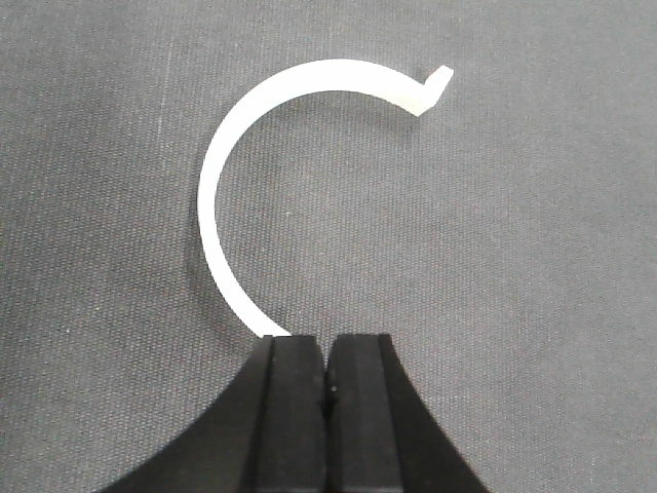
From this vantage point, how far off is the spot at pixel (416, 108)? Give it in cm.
29.0 cm
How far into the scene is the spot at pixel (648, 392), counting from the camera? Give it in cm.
29.3 cm
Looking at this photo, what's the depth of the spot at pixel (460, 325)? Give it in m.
0.279 m
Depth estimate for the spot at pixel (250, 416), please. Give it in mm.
80 mm
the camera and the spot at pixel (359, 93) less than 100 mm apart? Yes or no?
No
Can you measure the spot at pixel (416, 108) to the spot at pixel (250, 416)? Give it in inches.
9.5 in
